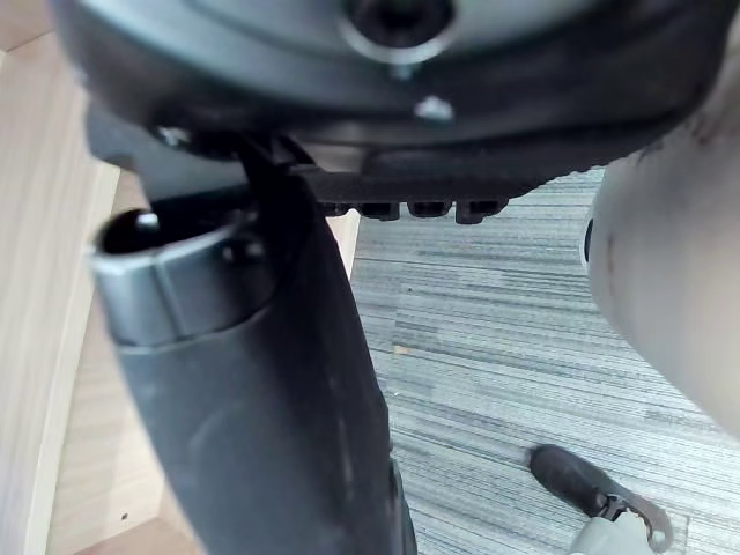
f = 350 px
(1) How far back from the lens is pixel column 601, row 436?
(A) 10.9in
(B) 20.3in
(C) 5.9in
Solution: B
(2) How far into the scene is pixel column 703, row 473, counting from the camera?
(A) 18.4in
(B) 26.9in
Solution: A
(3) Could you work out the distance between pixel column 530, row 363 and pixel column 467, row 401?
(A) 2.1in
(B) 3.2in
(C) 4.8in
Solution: C
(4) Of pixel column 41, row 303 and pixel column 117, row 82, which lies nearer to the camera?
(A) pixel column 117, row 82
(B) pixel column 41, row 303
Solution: A
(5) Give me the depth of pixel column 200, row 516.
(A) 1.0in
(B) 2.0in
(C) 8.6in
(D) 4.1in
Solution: B
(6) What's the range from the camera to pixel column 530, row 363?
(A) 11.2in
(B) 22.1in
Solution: B
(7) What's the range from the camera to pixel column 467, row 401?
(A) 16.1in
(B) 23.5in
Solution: B
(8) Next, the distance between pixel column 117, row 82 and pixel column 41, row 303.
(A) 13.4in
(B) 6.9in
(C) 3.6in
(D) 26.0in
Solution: A
